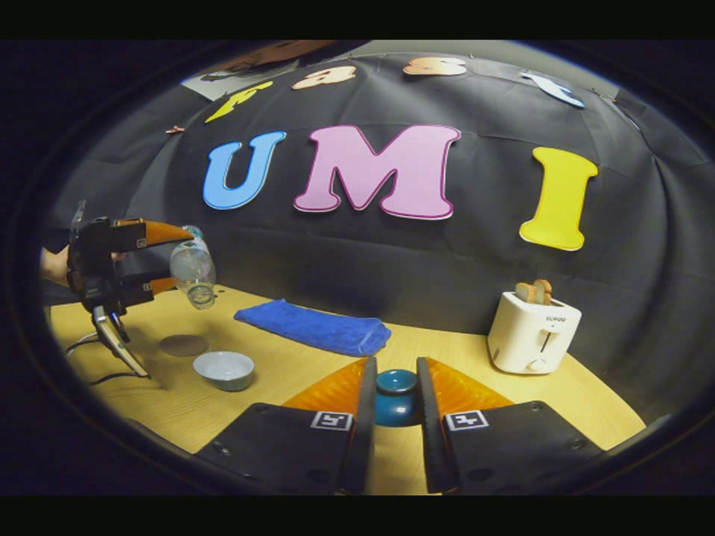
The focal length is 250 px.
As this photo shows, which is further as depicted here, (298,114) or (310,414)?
(298,114)

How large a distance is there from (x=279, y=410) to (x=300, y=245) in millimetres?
596

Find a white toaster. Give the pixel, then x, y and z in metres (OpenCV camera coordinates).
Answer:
(534, 330), at (0.264, 0.109, 0.274)

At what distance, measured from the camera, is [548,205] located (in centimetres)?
38.6

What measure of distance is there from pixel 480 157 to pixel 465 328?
1.577 ft

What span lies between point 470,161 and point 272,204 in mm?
539

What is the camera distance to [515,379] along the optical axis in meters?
0.30

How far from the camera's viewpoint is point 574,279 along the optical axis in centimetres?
38.5

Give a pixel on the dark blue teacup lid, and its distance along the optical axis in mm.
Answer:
[396,398], 106 mm

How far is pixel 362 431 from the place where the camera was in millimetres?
64

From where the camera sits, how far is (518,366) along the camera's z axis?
0.975ft

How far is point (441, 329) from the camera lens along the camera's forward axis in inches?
22.12

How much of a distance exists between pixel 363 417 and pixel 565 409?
0.36m

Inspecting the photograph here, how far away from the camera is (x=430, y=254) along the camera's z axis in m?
0.52

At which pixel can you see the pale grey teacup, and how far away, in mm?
(224, 370), 281 mm

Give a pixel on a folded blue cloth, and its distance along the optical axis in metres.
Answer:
(312, 327), 0.532 metres

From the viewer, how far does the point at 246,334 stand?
46.4 cm

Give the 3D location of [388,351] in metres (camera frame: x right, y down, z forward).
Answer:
(0.059, 0.192, 0.454)

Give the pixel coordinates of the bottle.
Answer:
(193, 274)

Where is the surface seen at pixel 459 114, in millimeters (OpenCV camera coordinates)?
(238, -453, 443)

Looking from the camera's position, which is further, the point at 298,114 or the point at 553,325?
the point at 298,114

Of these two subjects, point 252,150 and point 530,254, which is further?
point 252,150

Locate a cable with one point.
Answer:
(83, 341)
